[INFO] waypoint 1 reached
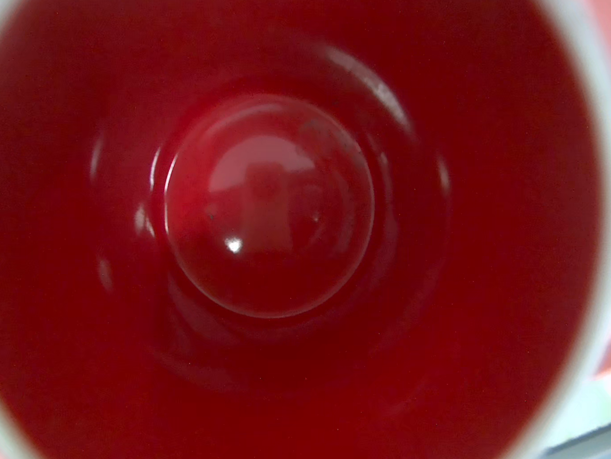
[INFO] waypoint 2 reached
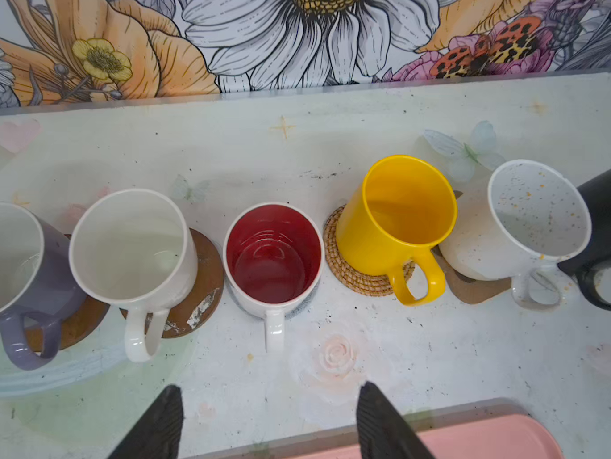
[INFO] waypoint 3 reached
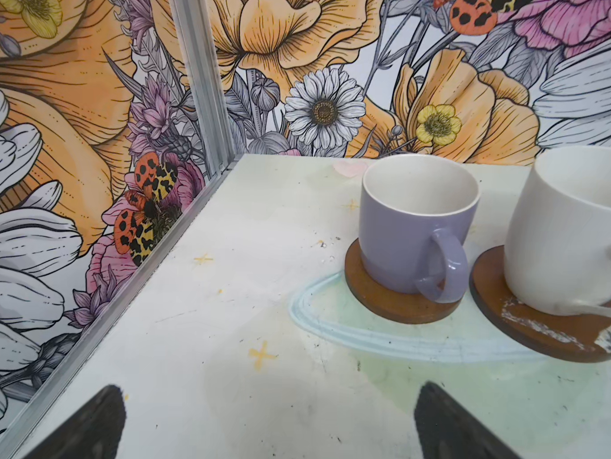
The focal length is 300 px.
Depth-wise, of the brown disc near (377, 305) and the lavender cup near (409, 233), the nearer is the lavender cup.
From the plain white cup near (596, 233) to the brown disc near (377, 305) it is 14.5 cm.
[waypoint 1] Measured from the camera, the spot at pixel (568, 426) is 20.0 cm away.
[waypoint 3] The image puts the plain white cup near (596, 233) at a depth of 20.1 cm.
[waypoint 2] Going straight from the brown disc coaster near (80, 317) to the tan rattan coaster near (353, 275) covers 27.9 cm.
